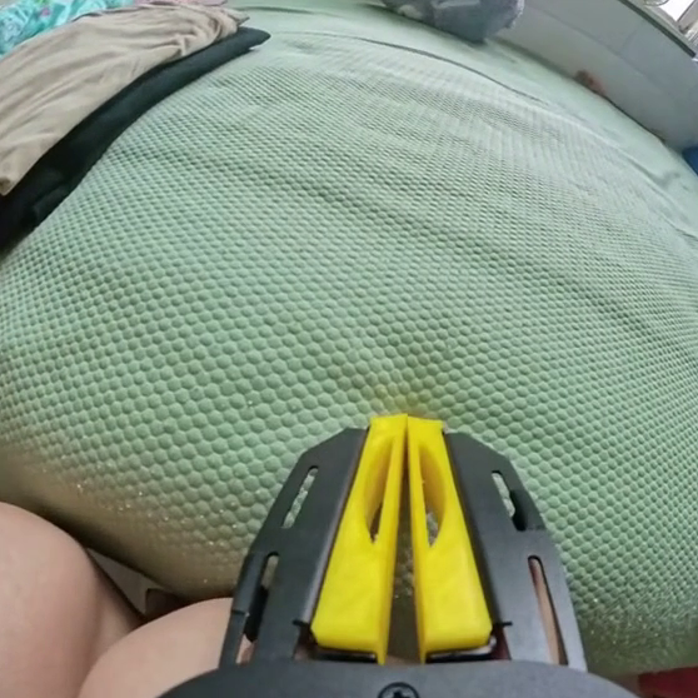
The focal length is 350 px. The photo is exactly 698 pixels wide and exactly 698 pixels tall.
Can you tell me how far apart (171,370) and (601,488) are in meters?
0.220

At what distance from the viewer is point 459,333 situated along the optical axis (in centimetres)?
17.9

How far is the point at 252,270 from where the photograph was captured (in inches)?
7.08

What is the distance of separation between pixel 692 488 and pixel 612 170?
0.430m

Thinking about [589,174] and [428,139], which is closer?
[428,139]

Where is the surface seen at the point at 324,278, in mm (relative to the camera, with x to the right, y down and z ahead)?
(-13, -37, 185)

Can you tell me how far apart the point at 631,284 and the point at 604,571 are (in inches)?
8.83

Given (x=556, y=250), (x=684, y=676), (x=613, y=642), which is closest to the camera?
(x=613, y=642)

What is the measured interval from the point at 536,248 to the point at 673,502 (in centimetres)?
19.7

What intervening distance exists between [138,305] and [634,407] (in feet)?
0.936

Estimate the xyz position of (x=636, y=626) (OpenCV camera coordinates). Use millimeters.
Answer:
(163, 152, 109)

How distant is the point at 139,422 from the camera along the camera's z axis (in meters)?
0.139

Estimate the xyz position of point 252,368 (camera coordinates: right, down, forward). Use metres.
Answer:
(-0.043, 0.007, 0.155)

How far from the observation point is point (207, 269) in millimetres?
176

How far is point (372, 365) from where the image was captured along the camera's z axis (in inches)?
6.47

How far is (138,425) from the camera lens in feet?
0.456

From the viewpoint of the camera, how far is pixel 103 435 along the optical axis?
0.136 m

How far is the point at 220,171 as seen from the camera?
227 millimetres

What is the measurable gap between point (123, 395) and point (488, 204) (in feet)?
0.863

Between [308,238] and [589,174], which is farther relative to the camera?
[589,174]

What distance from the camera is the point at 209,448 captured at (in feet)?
0.458

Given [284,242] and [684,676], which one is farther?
[684,676]

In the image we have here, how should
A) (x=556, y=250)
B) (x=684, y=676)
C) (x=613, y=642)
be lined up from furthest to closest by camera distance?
(x=684, y=676) → (x=556, y=250) → (x=613, y=642)
